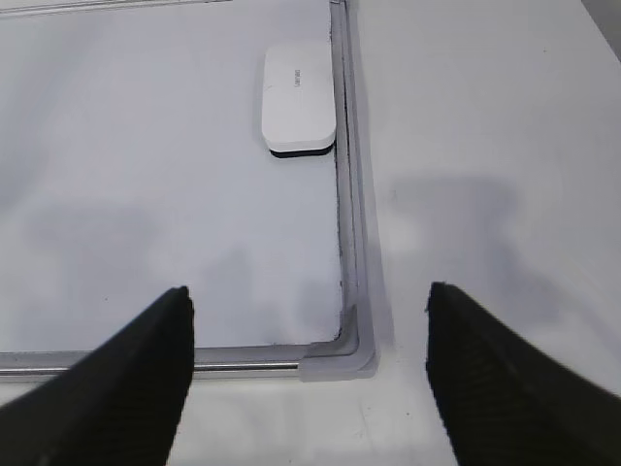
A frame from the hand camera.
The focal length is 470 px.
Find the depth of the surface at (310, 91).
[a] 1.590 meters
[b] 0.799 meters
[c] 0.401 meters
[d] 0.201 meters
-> c
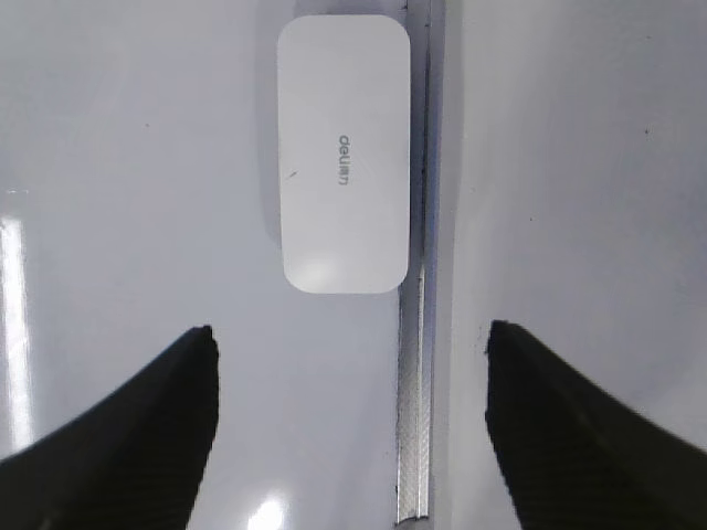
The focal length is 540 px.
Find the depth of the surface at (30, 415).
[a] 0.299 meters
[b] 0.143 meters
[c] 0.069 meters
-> a
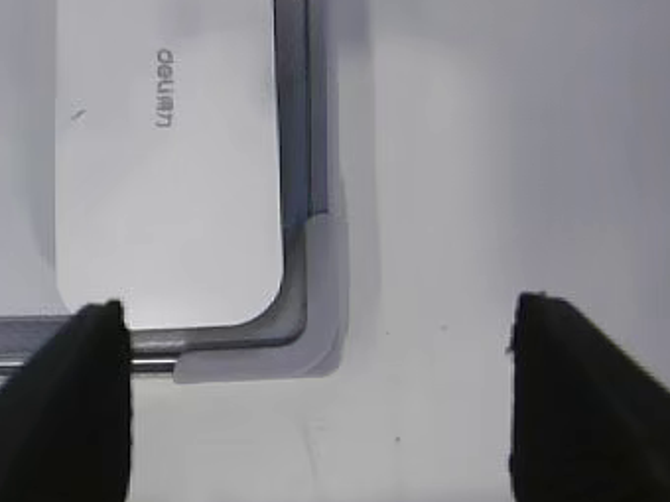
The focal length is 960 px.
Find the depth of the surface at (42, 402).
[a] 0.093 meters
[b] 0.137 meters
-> a
